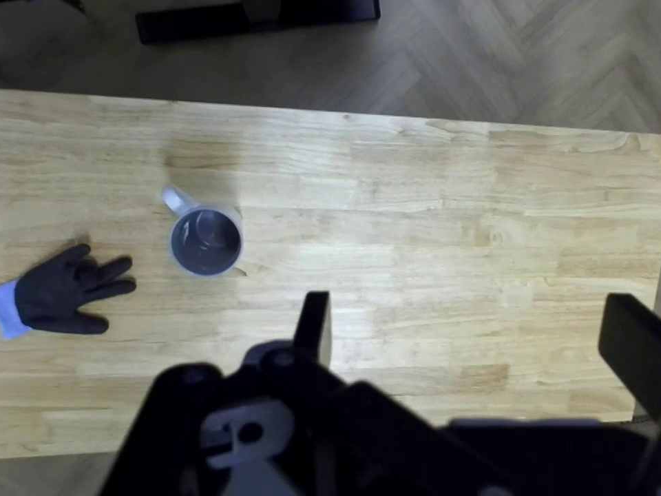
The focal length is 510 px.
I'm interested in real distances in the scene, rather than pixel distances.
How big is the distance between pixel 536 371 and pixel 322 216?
1.499 feet

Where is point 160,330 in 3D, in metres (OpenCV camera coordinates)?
(-0.243, 0.118, 0.750)

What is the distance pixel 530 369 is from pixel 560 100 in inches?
37.28

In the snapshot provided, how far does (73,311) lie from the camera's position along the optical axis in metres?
0.718

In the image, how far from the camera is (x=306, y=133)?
0.713 metres

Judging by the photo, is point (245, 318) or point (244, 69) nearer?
point (245, 318)

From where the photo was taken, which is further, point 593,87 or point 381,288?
point 593,87

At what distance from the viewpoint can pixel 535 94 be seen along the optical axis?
4.695 ft

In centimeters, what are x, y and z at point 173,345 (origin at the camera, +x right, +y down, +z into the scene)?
(-22.7, 14.2, 75.7)

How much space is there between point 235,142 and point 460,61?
925 millimetres

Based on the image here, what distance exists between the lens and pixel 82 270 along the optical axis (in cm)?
70.4

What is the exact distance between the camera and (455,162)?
2.447 ft

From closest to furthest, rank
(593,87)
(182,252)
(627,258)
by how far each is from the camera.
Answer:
1. (182,252)
2. (627,258)
3. (593,87)

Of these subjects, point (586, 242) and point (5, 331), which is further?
point (586, 242)

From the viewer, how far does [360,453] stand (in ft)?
0.275

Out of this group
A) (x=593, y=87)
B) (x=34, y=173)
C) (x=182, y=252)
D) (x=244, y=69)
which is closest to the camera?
(x=182, y=252)

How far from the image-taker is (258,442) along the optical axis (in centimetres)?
11.8

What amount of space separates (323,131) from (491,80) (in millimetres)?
896

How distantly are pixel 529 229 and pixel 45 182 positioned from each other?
2.277 feet

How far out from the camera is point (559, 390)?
85.4 centimetres

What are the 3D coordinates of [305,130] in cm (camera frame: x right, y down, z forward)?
(-3.4, -16.4, 71.2)

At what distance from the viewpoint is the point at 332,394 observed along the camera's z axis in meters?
0.097

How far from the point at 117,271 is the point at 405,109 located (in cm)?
95.2
